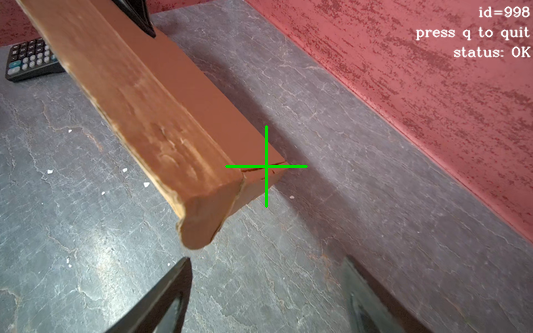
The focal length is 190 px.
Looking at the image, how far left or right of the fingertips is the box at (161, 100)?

Looks like 0.055 m to the left.

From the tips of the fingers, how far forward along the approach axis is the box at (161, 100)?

I'd say 0.047 m.

